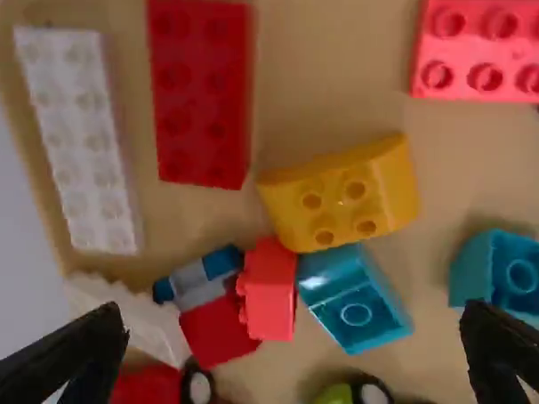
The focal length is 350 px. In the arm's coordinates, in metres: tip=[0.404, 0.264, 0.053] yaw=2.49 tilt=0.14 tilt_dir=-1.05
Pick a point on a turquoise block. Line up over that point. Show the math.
Turquoise block: at (342, 265)
Spot straight below the gripper: (309, 230)
Offset right in the image ~ 0.015 m
Offset up in the image ~ -0.016 m
Image right, in the arm's axes = (cos(yaw), sin(yaw)) = (cos(2.49), sin(2.49)) = (-0.795, 0.606)
Image up, in the arm's axes = (-sin(yaw), cos(yaw)) = (-0.606, -0.795)
Move = offset right * image right + offset up * image up = 0.015 * (-0.795, 0.606) + (-0.016) * (-0.606, -0.795) = (-0.002, 0.022) m
Target = tip + move = (0.404, 0.264) + (-0.002, 0.022) = (0.402, 0.286) m
Length of the move = sqrt((-0.002)**2 + 0.022**2) = 0.022 m
Already lined up (within 0.02 m)? 0.022 >= 0.02, so no
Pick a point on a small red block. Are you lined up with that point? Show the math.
Small red block: at (269, 298)
Spot straight below the gripper: (309, 230)
Offset right in the image ~ -0.015 m
Offset up in the image ~ -0.028 m
Image right, in the arm's axes = (cos(yaw), sin(yaw)) = (cos(2.49), sin(2.49)) = (-0.795, 0.606)
Image up, in the arm's axes = (-sin(yaw), cos(yaw)) = (-0.606, -0.795)
Move = offset right * image right + offset up * image up = -0.015 * (-0.795, 0.606) + (-0.028) * (-0.606, -0.795) = (0.029, 0.013) m
Target = tip + move = (0.404, 0.264) + (0.029, 0.013) = (0.433, 0.277) m
Length of the move = sqrt(0.029**2 + 0.013**2) = 0.032 m
Lined up (within 0.02 m)? 0.032 >= 0.02, so no
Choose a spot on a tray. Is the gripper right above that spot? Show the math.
Tray: at (329, 49)
Spot straight below the gripper: (309, 230)
Offset right in the image ~ 0.005 m
Offset up in the image ~ 0.067 m
Image right, in the arm's axes = (cos(yaw), sin(yaw)) = (cos(2.49), sin(2.49)) = (-0.795, 0.606)
Image up, in the arm's axes = (-sin(yaw), cos(yaw)) = (-0.606, -0.795)
Move = offset right * image right + offset up * image up = 0.005 * (-0.795, 0.606) + 0.067 * (-0.606, -0.795) = (-0.045, -0.050) m
Target = tip + move = (0.404, 0.264) + (-0.045, -0.050) = (0.359, 0.214) m
Length of the move = sqrt((-0.045)**2 + (-0.050)**2) = 0.067 m
Lined up (within 0.02 m)? 0.067 >= 0.02, so no
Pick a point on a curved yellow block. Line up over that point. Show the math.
Curved yellow block: at (347, 195)
Spot straight below the gripper: (309, 230)
Offset right in the image ~ 0.014 m
Offset up in the image ~ 0.016 m
Image right, in the arm's axes = (cos(yaw), sin(yaw)) = (cos(2.49), sin(2.49)) = (-0.795, 0.606)
Image up, in the arm's axes = (-sin(yaw), cos(yaw)) = (-0.606, -0.795)
Move = offset right * image right + offset up * image up = 0.014 * (-0.795, 0.606) + 0.016 * (-0.606, -0.795) = (-0.021, -0.004) m
Target = tip + move = (0.404, 0.264) + (-0.021, -0.004) = (0.383, 0.260) m
Length of the move = sqrt((-0.021)**2 + (-0.004)**2) = 0.021 m
Already lined up (within 0.02 m)? 0.021 >= 0.02, so no
